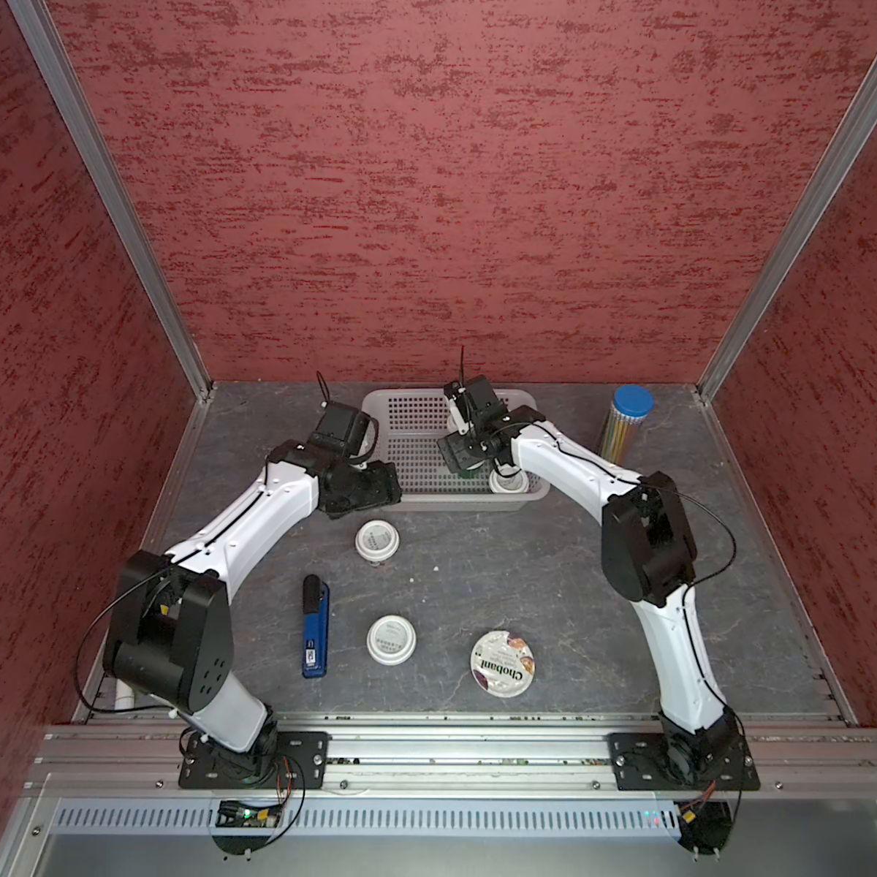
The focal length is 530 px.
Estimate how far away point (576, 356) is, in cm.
121.0
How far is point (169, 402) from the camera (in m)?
1.15
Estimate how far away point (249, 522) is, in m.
0.53
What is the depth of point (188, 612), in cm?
44.0
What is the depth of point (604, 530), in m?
0.59
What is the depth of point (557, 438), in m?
0.70
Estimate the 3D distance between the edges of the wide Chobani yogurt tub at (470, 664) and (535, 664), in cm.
9.8
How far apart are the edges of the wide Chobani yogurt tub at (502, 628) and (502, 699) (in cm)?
9.8
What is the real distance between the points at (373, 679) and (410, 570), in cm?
19.0
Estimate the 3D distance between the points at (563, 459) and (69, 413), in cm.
74.2
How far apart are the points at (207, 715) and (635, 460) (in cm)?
90.0
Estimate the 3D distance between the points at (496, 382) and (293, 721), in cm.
81.3
